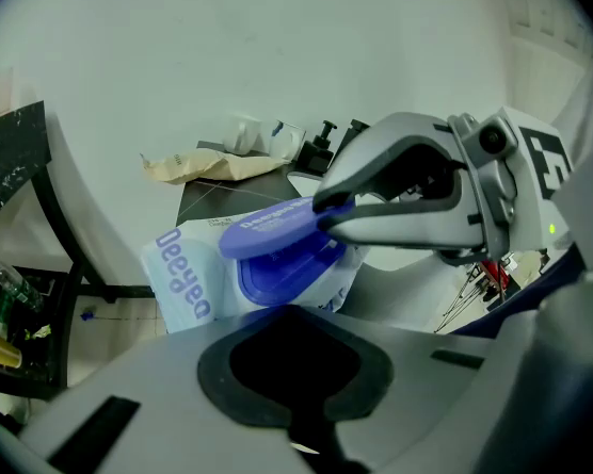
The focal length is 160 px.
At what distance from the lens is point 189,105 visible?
23.4 centimetres

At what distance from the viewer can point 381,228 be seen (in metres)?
0.072

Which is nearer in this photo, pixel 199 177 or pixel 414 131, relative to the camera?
pixel 414 131

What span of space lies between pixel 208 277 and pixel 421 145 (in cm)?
15.7

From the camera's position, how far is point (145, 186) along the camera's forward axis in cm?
30.2

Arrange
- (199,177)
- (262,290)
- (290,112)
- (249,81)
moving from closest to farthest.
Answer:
(262,290) → (199,177) → (249,81) → (290,112)

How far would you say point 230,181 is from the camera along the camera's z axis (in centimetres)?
21.6

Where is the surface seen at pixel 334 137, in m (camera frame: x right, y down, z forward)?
(0.118, -0.298, 0.433)

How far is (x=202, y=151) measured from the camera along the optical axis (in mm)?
184

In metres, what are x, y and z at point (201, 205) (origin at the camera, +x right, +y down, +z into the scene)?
(-0.105, -0.035, 0.158)

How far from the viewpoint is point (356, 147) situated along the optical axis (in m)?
0.080

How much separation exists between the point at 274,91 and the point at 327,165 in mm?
241

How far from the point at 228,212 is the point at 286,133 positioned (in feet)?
0.819

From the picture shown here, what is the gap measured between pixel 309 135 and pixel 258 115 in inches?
6.04

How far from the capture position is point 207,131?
11.48 inches

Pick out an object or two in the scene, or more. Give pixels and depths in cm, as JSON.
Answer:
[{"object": "wet wipes pack", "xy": [187, 278], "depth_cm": 9.0}]

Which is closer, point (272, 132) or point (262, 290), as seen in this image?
point (262, 290)

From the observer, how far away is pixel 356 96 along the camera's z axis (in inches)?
14.00
